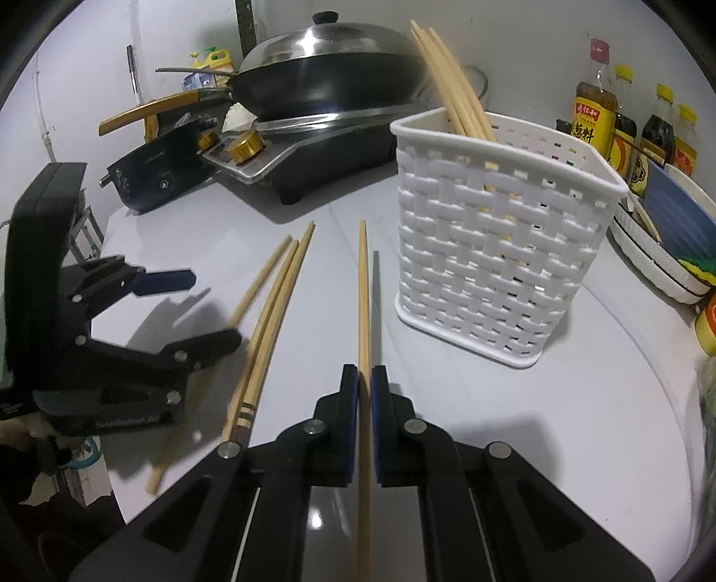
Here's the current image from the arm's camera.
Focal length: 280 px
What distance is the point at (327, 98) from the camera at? 0.268 meters
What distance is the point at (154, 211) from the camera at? 0.392 meters
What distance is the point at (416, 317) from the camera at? 0.163 meters
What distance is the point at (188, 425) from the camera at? 0.130 meters
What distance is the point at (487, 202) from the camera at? 0.091 meters
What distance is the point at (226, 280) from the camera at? 0.219 meters
